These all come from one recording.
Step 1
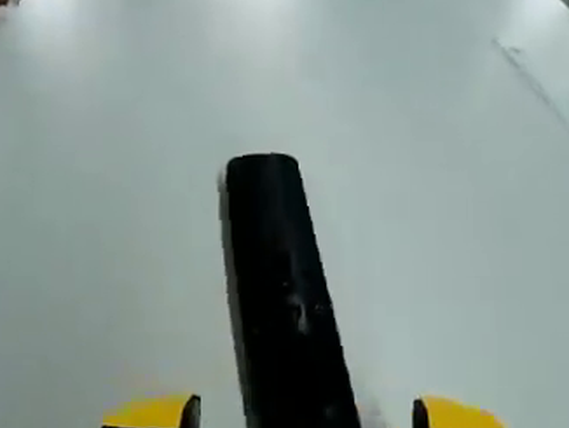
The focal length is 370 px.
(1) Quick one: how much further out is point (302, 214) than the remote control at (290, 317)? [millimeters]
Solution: 33 mm
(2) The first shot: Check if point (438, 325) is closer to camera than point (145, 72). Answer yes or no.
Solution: yes
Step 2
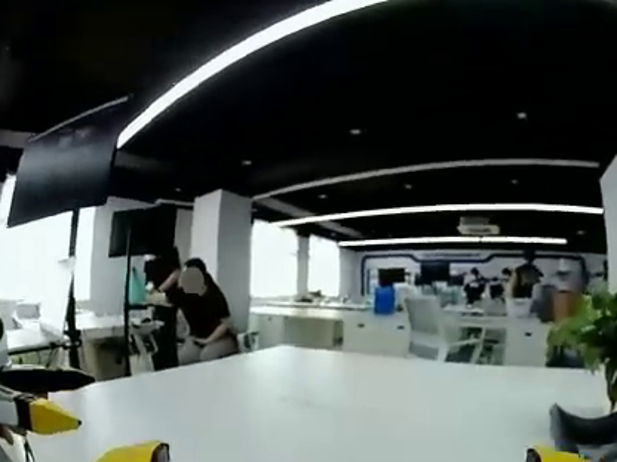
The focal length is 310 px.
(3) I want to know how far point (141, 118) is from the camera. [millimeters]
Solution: 2274 mm
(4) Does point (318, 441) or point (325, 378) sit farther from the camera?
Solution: point (325, 378)
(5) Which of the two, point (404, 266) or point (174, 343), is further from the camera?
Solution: point (404, 266)
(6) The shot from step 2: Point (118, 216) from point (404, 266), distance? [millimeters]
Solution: 4307 mm
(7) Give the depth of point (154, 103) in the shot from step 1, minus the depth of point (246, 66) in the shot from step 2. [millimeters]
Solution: -1871 mm
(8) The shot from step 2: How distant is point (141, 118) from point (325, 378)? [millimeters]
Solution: 2497 mm
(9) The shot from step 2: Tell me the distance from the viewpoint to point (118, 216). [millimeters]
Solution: 1879 mm
